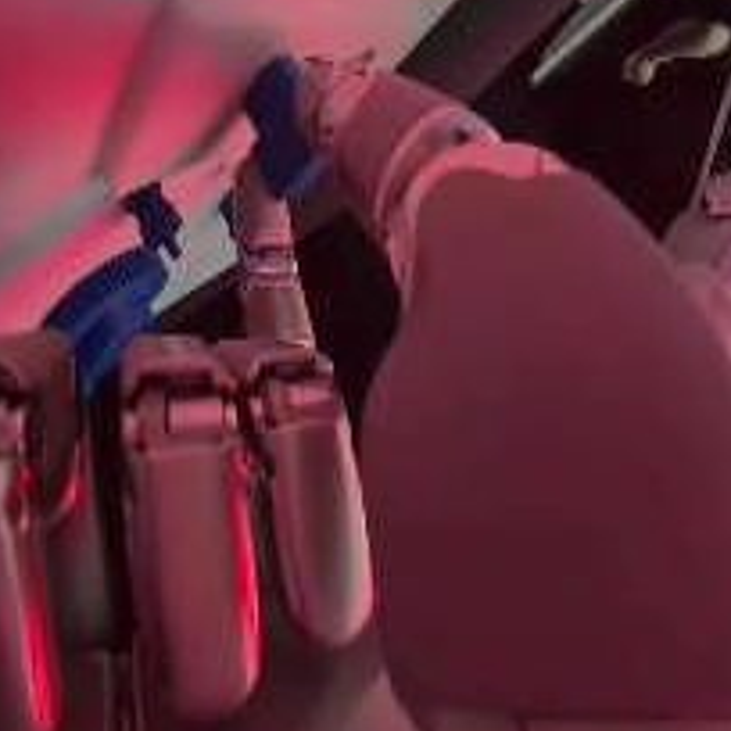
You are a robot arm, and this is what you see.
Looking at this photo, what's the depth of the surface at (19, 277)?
I'd say 0.120 m.
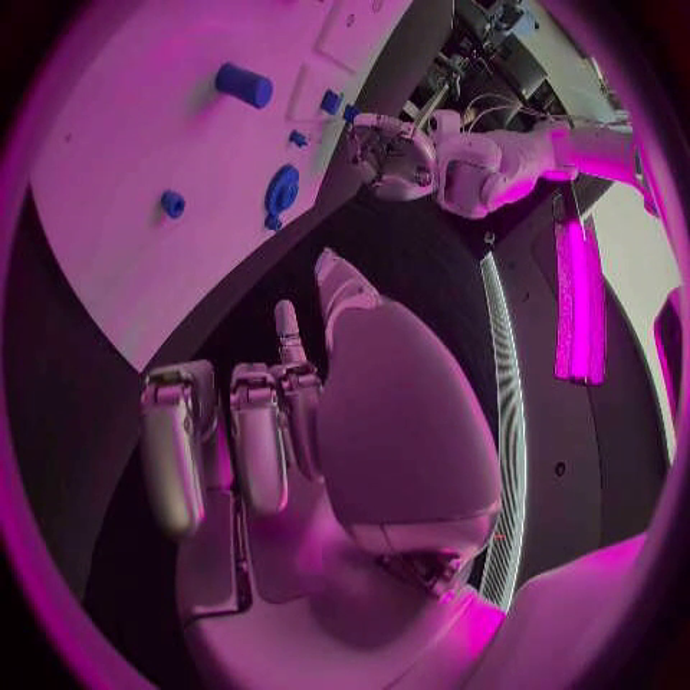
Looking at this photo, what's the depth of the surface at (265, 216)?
I'd say 0.243 m.
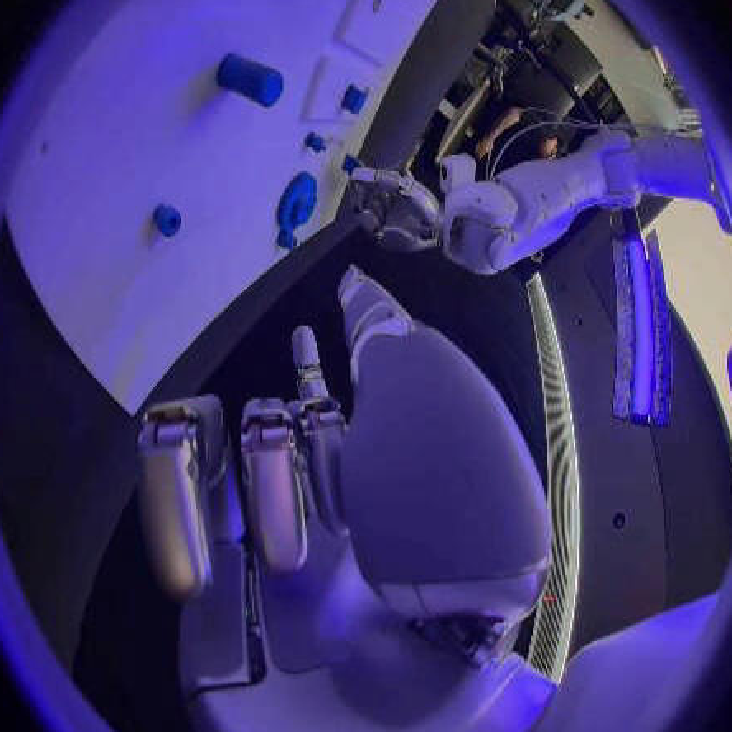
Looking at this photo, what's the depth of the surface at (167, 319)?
I'd say 0.144 m.
